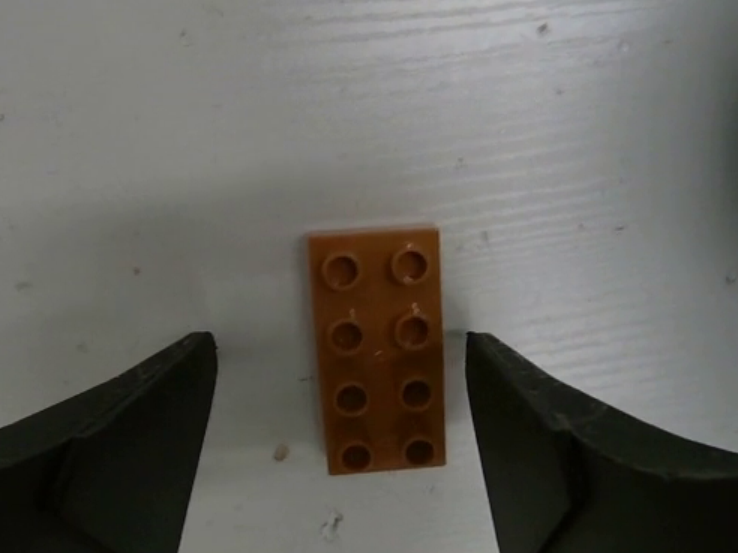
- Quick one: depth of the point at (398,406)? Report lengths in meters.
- I'd estimate 0.15 meters.
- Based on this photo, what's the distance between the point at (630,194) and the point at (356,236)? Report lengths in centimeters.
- approx 7 centimeters
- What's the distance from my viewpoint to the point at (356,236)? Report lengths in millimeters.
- Roughly 138 millimeters.
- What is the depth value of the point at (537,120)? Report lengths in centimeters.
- About 14 centimeters.
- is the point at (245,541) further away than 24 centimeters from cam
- no
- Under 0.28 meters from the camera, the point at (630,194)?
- yes
